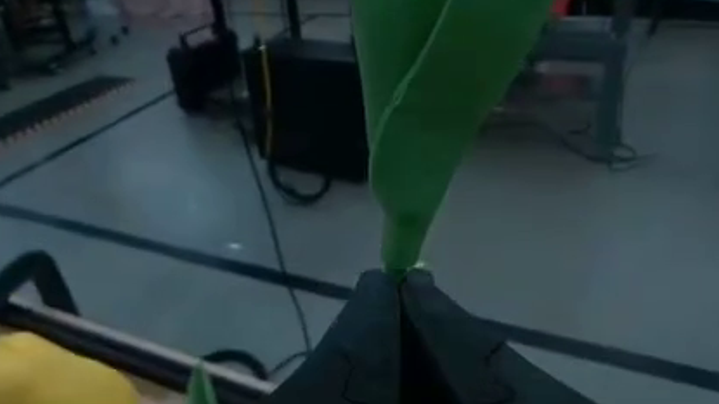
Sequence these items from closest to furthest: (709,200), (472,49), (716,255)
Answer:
(472,49)
(716,255)
(709,200)

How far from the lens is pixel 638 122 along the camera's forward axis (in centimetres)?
291.5

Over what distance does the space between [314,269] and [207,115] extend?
5.589 ft

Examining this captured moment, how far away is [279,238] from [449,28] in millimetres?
2173

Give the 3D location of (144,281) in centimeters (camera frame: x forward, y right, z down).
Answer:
(208.8, -80.6, 29.8)

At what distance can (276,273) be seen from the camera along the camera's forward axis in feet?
6.785

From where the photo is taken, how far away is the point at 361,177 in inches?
98.36

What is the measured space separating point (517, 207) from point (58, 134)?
2670 millimetres

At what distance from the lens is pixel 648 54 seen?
3762 millimetres

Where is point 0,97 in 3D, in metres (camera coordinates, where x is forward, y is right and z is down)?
(3.960, -2.586, -0.750)

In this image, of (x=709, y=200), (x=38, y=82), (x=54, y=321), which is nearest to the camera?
(x=54, y=321)

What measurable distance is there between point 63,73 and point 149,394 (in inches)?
177.51

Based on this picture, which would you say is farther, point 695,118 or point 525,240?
point 695,118

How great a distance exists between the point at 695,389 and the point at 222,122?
8.557ft

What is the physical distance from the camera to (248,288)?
2.009 meters

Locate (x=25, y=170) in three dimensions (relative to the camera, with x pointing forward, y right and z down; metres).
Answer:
(2.934, -1.781, -0.166)

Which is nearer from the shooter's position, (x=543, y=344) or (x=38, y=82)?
(x=543, y=344)

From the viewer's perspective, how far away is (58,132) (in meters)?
3.331

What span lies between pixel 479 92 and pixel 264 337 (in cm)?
178.9

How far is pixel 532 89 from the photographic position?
2.992 m

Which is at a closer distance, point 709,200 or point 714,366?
point 714,366

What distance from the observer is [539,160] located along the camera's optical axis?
263.9 cm

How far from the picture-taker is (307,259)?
211.2 cm
